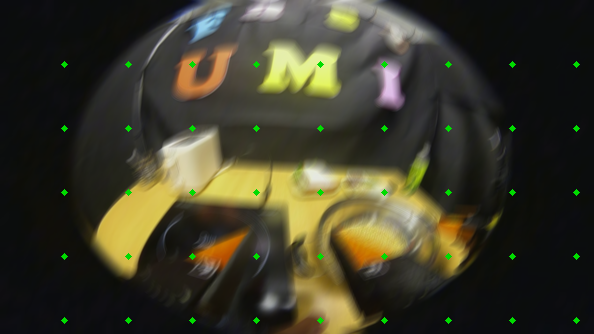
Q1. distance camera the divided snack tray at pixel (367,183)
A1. 47.2 centimetres

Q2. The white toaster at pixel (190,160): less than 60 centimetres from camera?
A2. Yes

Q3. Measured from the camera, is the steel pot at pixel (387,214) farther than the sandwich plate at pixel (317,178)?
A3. No

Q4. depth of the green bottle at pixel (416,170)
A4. 37.9 centimetres

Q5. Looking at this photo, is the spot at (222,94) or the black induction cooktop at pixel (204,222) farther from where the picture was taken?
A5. The spot at (222,94)

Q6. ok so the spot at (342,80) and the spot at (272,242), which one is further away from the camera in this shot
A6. The spot at (342,80)

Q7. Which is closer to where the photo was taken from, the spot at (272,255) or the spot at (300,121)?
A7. The spot at (272,255)

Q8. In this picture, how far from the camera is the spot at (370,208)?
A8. 30.3 centimetres

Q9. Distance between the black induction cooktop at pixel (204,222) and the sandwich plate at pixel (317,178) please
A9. 33.5 centimetres

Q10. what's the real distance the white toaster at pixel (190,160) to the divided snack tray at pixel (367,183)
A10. 55.4 centimetres

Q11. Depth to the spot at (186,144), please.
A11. 31.6 centimetres

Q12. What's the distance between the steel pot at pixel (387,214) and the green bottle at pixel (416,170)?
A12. 23.8 centimetres

